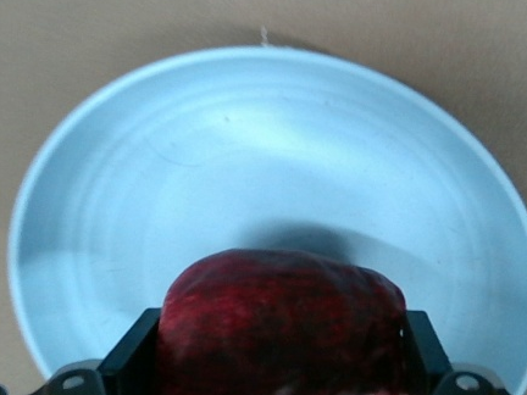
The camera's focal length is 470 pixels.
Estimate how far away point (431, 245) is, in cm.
18.1
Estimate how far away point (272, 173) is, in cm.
18.0
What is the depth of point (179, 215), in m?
0.188
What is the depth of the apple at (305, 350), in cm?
13.9
